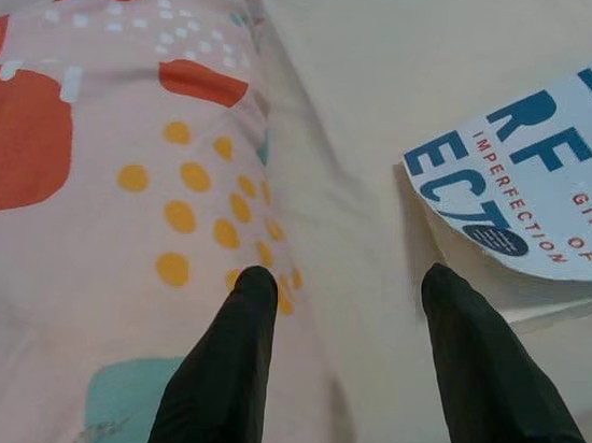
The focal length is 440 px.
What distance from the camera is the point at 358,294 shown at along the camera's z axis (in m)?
0.26

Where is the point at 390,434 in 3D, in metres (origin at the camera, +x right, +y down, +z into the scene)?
(0.045, 0.102, 0.209)

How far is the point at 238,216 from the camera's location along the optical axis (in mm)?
200

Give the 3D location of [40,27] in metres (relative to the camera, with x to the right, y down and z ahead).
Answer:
(-0.137, -0.105, 0.240)

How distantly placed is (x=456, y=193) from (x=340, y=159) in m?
0.10

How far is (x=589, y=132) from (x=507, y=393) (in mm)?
260

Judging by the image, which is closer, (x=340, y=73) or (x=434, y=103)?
(x=434, y=103)

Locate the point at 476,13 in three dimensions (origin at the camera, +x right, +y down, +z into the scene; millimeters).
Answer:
(180, -208, 424)

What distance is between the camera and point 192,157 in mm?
206

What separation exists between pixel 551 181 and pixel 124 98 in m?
0.24

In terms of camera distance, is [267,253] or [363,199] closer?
[267,253]

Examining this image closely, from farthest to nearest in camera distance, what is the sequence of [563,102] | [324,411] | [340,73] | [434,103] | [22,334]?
[340,73], [434,103], [563,102], [324,411], [22,334]

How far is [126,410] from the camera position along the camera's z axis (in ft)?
0.43

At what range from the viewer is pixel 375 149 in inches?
12.97

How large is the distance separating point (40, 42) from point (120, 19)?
0.163 ft

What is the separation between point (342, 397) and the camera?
0.704ft

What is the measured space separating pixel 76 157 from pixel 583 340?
251mm

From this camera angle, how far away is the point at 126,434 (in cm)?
13.0

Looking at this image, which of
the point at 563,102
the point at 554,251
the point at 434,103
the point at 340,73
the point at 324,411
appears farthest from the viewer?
the point at 340,73

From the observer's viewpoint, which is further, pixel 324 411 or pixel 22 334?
pixel 324 411

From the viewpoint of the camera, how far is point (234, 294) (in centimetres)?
9.9

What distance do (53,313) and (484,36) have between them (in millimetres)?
409

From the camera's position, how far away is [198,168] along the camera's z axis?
20.3 centimetres
